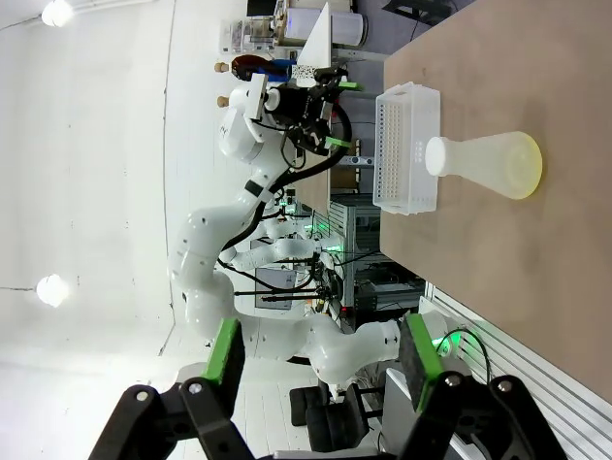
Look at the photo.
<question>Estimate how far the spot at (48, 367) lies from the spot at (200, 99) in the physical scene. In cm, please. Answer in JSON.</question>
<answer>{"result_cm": 419}</answer>
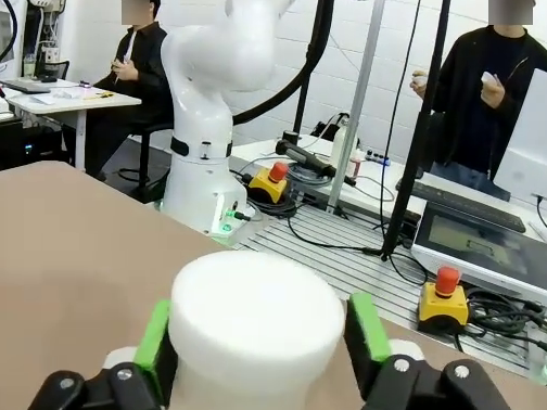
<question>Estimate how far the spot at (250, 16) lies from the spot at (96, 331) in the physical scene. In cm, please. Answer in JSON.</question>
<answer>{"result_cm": 54}</answer>
